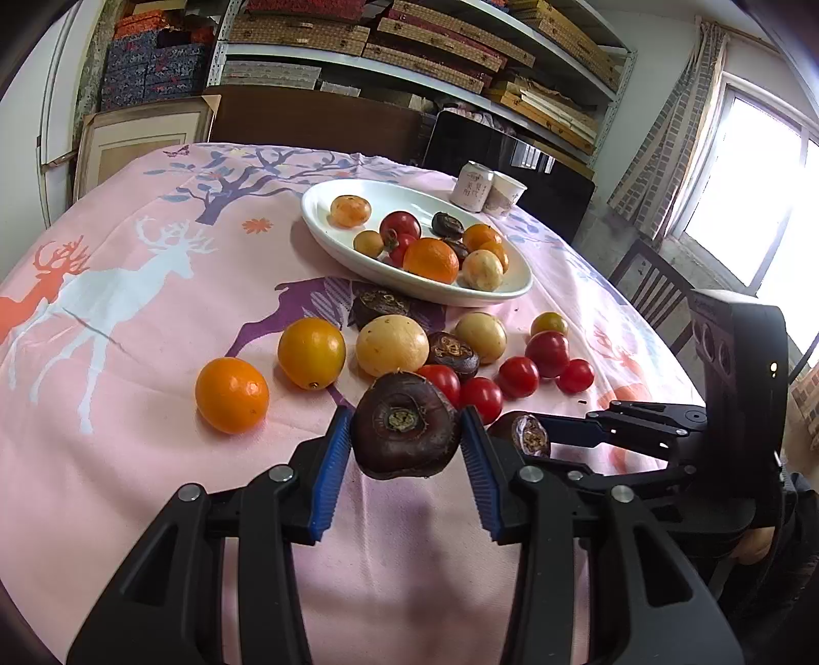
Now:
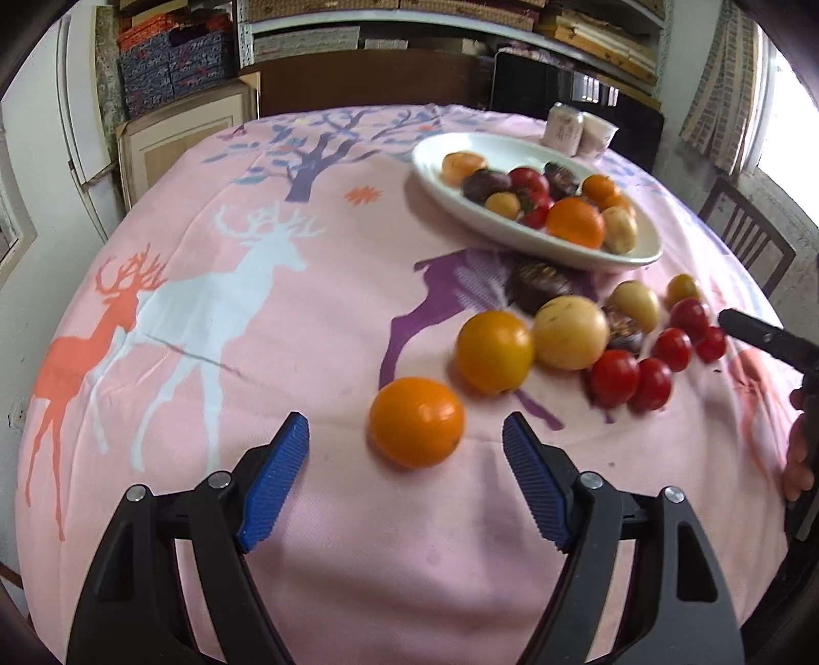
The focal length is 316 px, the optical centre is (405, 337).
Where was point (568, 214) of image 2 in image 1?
[421, 250]
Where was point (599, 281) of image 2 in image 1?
[453, 313]
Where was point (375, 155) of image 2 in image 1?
[284, 192]
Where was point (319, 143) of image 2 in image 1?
[242, 175]
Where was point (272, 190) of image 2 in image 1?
[188, 210]
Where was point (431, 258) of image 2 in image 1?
[293, 282]
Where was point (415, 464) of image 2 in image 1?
[223, 428]
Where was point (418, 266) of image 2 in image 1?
[280, 287]
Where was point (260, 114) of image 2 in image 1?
[210, 136]
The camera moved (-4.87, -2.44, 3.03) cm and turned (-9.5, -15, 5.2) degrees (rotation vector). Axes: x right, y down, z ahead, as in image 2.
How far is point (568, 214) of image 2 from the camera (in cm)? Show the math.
Match in image 1: (421, 250)
Lens distortion: too large to triangulate
Depth by eye ≈ 18.8 cm
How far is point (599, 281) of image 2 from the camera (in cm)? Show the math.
Match in image 1: (453, 313)
Lens distortion: too large to triangulate
Depth by eye ≈ 21.2 cm
